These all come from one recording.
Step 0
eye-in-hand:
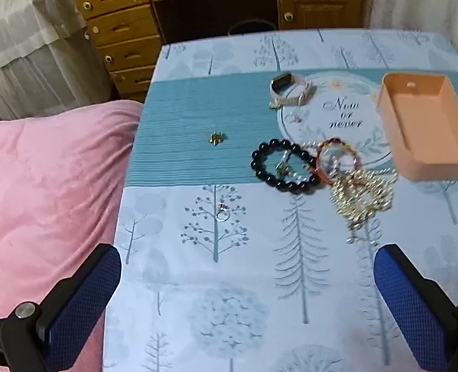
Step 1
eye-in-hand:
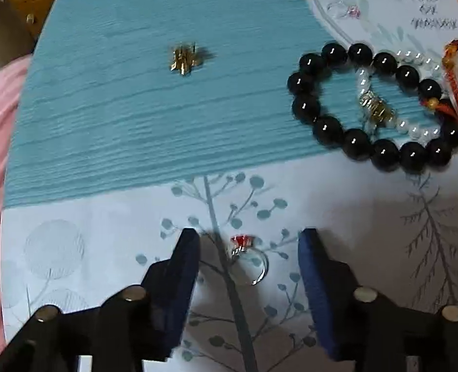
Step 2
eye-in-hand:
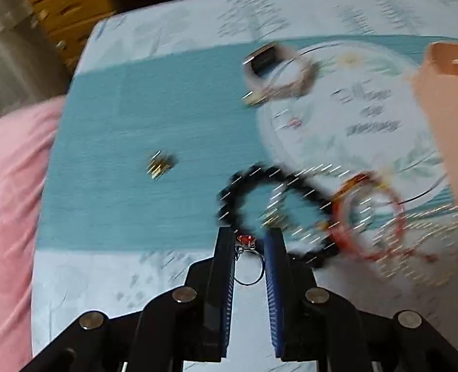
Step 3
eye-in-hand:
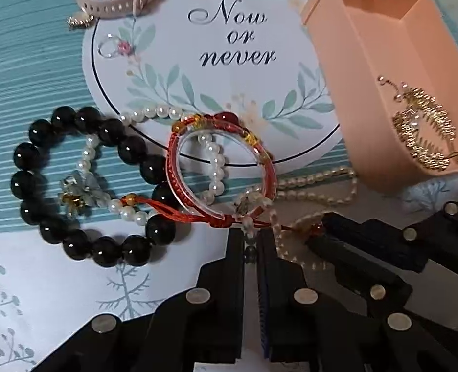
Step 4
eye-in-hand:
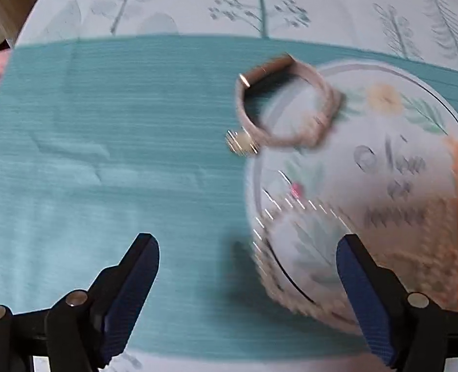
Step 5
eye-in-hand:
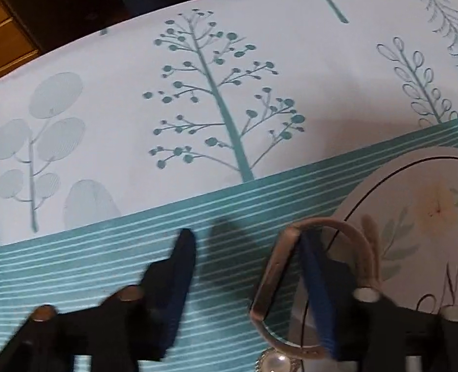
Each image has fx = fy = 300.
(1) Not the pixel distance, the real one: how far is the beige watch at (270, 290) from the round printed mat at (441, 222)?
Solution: 105 mm.
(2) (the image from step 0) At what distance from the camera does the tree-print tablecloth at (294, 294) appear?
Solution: 317 mm.
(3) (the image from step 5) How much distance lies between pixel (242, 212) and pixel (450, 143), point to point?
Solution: 137 mm.
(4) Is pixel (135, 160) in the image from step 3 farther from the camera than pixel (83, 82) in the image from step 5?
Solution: No.
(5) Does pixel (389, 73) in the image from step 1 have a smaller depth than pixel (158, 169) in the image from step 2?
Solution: Yes.
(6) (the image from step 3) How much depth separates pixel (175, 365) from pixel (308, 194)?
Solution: 112 mm.
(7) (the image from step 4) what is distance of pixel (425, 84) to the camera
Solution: 208 mm.
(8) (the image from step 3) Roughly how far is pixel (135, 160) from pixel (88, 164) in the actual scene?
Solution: 28 mm.
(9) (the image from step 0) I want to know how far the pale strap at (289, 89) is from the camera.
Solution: 479 mm.
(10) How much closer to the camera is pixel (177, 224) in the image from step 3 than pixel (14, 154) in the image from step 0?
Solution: 550 mm.
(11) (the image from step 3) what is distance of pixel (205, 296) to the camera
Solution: 83 mm.
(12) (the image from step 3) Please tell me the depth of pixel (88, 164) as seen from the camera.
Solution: 147 mm.
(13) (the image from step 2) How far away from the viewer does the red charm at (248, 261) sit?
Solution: 219 mm.
